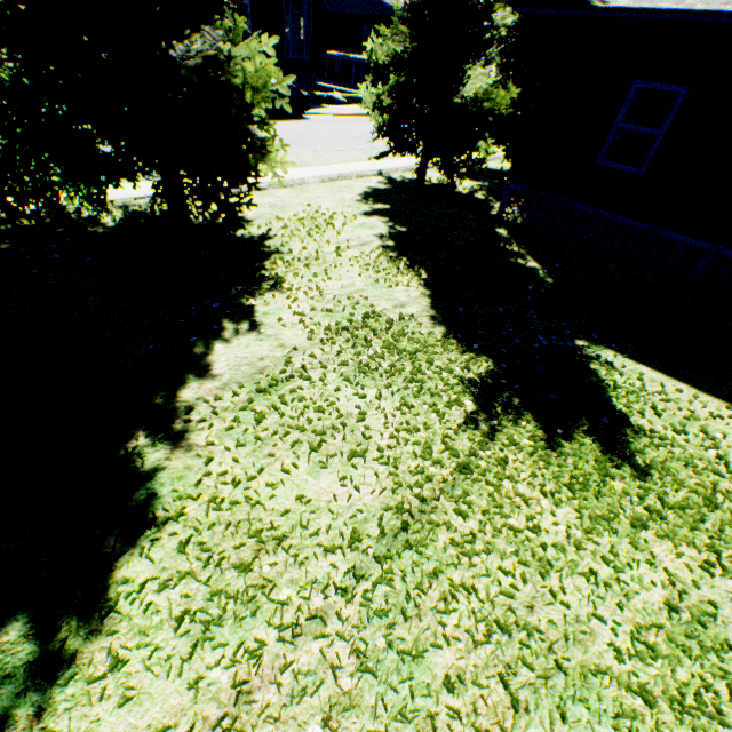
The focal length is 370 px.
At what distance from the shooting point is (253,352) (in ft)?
16.7

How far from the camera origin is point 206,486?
11.5ft

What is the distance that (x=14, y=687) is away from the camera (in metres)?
2.34

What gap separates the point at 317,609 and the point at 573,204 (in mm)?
10448

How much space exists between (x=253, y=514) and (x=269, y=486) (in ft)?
0.96

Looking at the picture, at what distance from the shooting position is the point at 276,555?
3115 mm

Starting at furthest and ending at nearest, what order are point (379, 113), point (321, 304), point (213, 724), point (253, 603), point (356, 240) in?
point (379, 113) → point (356, 240) → point (321, 304) → point (253, 603) → point (213, 724)

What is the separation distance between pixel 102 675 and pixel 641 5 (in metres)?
11.4

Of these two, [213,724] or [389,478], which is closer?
[213,724]

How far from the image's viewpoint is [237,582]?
2.93 m

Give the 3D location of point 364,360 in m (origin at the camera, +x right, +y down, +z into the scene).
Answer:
(-0.02, -0.07, 5.23)

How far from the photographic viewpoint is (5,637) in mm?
2516

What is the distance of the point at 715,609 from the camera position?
3.18 metres

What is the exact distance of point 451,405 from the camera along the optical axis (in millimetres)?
4668

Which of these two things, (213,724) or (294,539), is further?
(294,539)

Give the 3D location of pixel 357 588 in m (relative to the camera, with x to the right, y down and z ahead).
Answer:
(-0.07, 1.82, 2.99)

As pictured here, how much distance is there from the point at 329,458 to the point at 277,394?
1148 mm

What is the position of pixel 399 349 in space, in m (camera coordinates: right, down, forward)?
(0.50, -0.25, 5.41)

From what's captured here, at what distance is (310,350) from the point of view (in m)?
5.27

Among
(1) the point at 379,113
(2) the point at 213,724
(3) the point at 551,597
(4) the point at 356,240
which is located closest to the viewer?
(2) the point at 213,724

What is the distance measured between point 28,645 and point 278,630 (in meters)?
1.68

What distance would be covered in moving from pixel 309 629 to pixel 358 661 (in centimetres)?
42

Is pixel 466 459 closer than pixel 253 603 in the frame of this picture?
No
